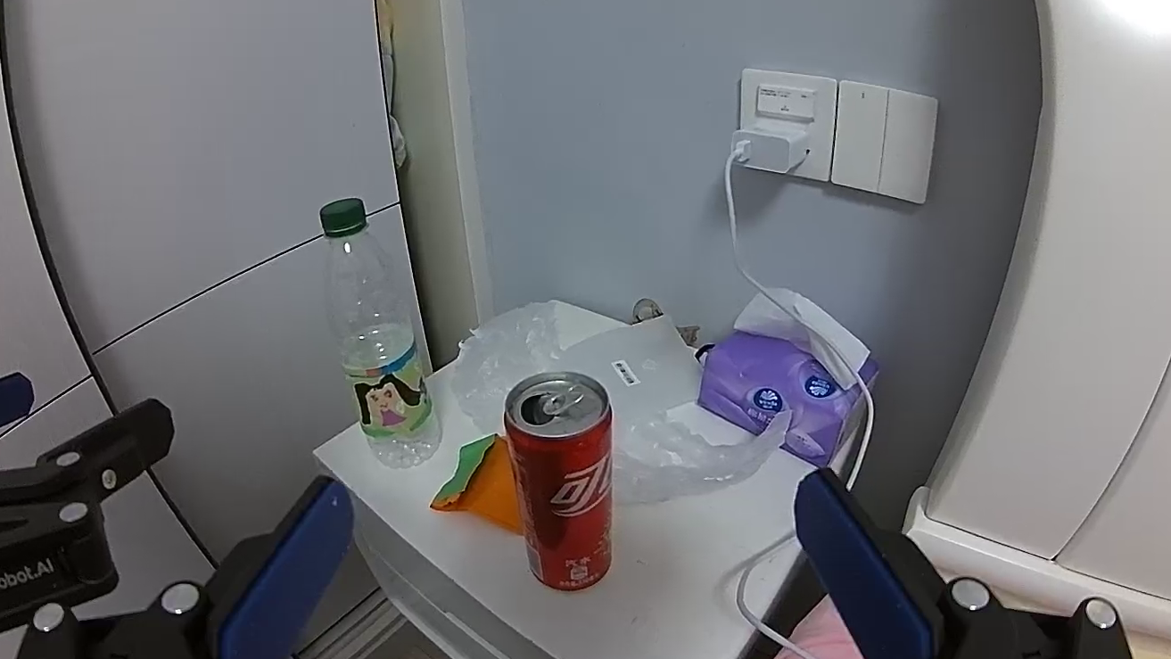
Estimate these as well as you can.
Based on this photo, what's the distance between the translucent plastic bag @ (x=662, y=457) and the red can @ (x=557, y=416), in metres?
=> 0.187
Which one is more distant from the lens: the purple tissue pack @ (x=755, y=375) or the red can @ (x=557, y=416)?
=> purple tissue pack
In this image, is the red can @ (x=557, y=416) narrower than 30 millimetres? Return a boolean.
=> False
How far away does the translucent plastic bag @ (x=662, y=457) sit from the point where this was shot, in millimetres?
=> 431
